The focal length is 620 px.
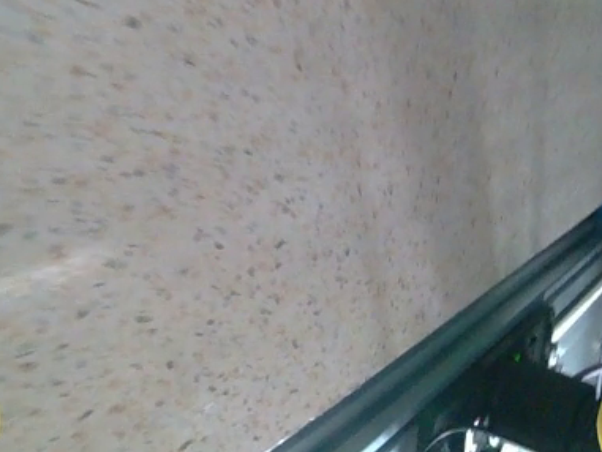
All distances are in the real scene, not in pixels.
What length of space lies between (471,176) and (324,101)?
0.500 feet

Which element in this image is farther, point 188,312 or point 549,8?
point 549,8

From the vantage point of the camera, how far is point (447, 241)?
0.367 m

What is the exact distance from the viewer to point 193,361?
23.4cm

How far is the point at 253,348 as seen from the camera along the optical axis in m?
0.258

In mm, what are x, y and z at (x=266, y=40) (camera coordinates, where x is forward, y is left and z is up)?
(221, 13, 68)

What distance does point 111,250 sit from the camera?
0.194 metres

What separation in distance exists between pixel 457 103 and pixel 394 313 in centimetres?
12.1

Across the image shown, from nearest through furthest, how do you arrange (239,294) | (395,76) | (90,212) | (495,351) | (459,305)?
1. (90,212)
2. (239,294)
3. (395,76)
4. (459,305)
5. (495,351)

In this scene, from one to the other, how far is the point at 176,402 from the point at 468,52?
236 millimetres

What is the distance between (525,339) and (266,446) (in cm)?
28.5

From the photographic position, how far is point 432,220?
0.348 m

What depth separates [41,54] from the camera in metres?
0.161

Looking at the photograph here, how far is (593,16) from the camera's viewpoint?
466 mm

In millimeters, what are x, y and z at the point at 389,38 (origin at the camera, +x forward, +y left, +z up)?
(276, -40, 86)

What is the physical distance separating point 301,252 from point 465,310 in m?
0.185

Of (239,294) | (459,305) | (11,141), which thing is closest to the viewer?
(11,141)

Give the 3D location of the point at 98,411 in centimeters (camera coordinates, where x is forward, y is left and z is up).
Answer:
(20.7, 6.7, -6.1)

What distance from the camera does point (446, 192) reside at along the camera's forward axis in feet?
1.158

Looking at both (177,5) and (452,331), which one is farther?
(452,331)

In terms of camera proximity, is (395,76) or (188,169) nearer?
(188,169)

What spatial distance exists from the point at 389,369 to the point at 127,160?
0.216 meters

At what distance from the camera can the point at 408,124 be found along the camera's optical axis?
1.004 feet
